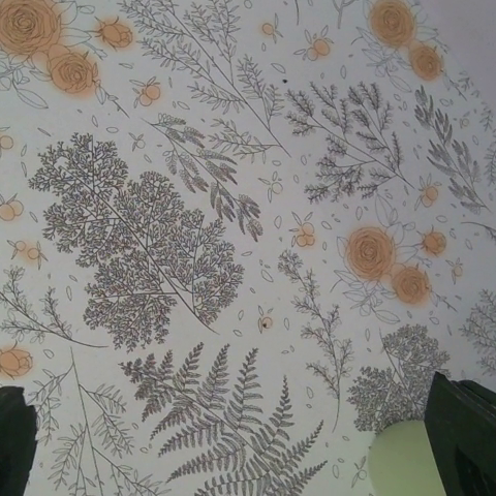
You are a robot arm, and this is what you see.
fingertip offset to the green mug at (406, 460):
Right: 10.4 cm, then down: 16.3 cm, then forward: 12.3 cm
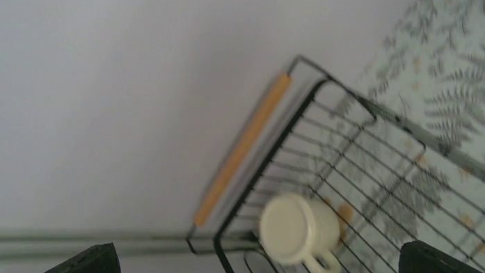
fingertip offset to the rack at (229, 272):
Left: 3.6 cm, then down: 27.8 cm, then forward: 25.3 cm
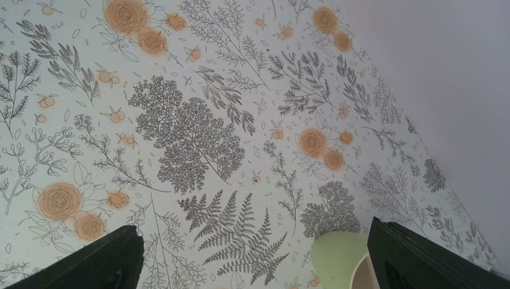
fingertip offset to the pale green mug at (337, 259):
Right: 8.3 cm, then down: 16.0 cm, then forward: 13.3 cm
